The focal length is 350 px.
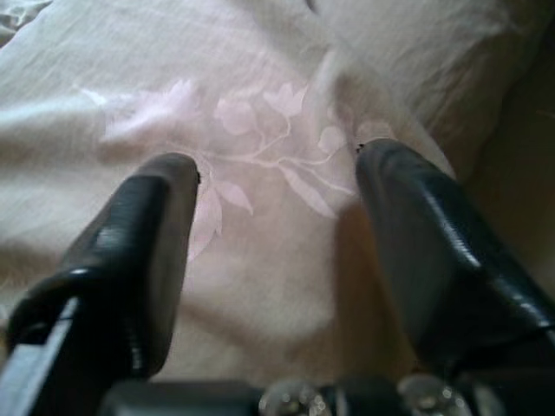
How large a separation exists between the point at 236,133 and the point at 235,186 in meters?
0.023

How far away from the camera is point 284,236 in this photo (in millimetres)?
124

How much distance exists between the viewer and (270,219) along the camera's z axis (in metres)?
0.127

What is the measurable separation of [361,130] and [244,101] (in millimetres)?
49

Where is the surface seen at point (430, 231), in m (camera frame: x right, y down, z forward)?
(0.028, 0.005, 0.062)

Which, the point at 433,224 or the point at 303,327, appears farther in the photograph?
the point at 303,327

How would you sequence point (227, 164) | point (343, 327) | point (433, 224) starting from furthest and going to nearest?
1. point (227, 164)
2. point (343, 327)
3. point (433, 224)

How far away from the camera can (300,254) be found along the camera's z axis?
0.120m

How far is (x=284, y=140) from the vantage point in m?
0.138

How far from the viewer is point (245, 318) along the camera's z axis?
116 mm

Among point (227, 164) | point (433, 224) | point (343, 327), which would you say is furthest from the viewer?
point (227, 164)

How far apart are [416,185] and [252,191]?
0.242ft

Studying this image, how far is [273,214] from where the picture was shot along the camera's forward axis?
12.8 centimetres

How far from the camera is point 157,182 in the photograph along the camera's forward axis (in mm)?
71

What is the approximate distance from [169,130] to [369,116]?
0.267 feet

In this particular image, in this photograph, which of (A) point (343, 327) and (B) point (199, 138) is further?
(B) point (199, 138)

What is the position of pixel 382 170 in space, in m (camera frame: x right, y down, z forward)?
(0.025, -0.008, 0.080)

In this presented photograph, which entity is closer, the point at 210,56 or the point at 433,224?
the point at 433,224

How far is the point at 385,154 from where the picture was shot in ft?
0.275

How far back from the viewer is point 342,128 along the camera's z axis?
13.7cm

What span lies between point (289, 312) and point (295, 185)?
45 millimetres

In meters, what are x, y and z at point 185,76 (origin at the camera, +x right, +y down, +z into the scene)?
(-0.039, -0.056, 0.154)
